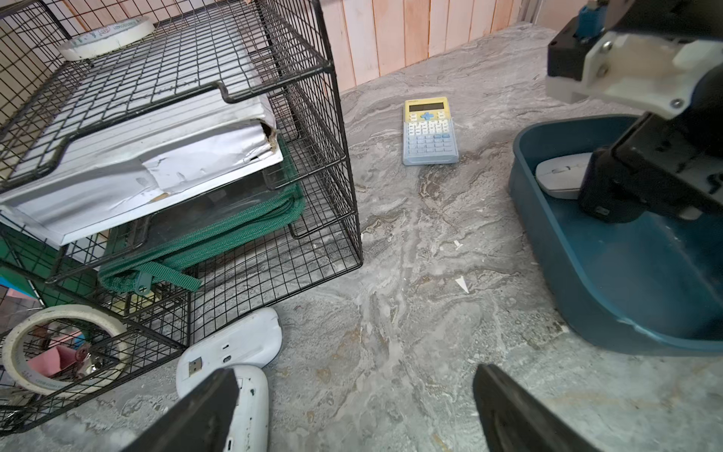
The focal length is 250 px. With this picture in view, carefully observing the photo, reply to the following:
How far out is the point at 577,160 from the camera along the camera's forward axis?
31.0 cm

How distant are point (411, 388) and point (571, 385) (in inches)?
5.16

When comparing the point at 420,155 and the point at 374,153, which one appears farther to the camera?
the point at 374,153

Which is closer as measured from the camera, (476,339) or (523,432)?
(523,432)

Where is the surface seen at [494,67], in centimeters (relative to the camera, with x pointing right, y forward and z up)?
(28.8, 52.4, 31.6)

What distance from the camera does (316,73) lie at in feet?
0.477

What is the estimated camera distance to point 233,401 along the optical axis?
3.52 inches

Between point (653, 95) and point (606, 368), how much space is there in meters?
0.198

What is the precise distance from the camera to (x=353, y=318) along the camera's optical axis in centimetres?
26.9

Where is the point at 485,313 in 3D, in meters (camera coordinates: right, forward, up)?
(0.130, 0.252, -0.078)

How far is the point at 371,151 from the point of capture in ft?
1.390

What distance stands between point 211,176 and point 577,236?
368mm

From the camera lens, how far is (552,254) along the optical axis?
0.772 feet

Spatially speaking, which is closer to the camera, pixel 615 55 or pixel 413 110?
pixel 615 55

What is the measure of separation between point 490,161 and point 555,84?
0.169 m

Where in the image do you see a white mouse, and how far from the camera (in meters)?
[559,176], 0.308 meters

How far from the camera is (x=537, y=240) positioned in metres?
0.260

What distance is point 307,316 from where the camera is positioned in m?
0.279
